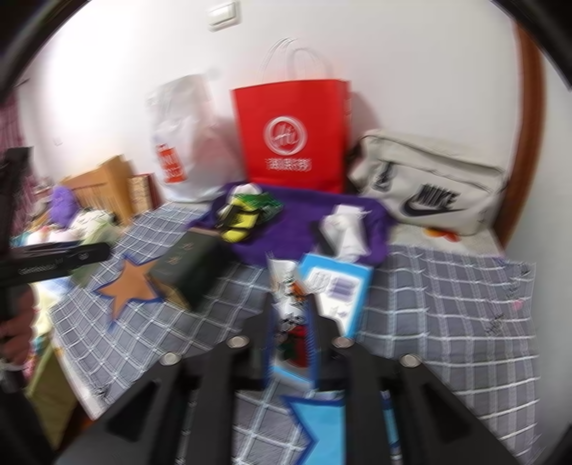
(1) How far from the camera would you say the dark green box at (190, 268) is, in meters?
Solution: 0.282 metres
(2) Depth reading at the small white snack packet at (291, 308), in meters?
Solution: 0.113 metres
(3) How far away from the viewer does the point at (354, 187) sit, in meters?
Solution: 0.495 metres
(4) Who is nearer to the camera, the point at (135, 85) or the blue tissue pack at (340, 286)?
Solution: the blue tissue pack at (340, 286)
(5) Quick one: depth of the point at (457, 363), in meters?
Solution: 0.190 metres
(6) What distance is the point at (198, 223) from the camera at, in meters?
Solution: 0.407 metres
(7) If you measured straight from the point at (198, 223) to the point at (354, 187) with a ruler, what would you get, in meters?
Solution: 0.356 metres
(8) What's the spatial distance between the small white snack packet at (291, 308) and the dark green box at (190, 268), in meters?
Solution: 0.219 metres
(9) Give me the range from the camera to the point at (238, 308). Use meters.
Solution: 0.297 metres
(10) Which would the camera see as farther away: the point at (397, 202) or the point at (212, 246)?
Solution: the point at (397, 202)
